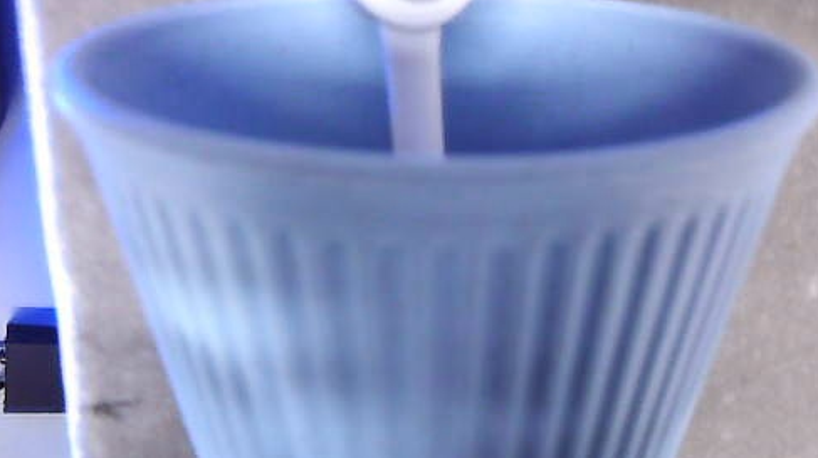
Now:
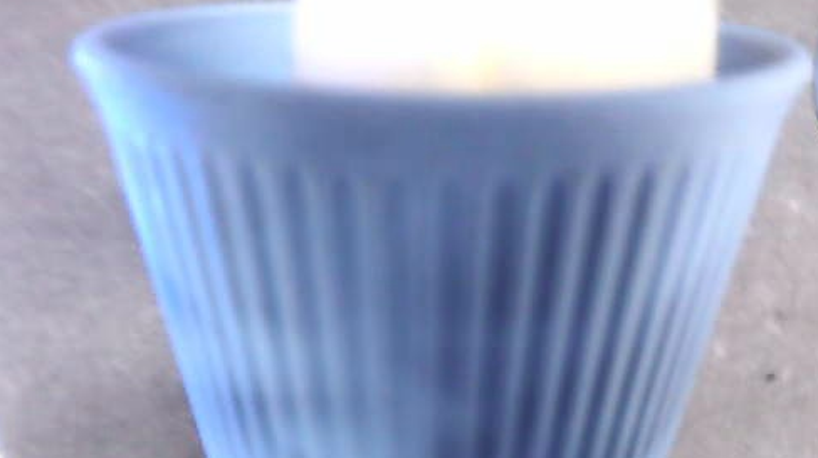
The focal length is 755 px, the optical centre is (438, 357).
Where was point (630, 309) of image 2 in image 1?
moved
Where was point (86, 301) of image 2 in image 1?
hidden
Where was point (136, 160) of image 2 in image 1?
moved
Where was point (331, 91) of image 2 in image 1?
moved
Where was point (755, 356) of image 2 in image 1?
out of view
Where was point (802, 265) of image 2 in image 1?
out of view
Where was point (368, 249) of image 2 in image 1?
moved
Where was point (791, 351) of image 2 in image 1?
out of view
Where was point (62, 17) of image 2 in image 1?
out of view
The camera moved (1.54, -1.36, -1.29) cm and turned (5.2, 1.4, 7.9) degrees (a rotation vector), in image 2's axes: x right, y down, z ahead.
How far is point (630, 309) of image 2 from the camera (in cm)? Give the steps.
Same point in image 1: it moved, so can't triangulate
Estimated depth ≈ 6.7 cm
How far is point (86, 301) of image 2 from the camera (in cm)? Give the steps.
Same point in image 1: hidden, so can't triangulate
Estimated depth ≈ 17.0 cm
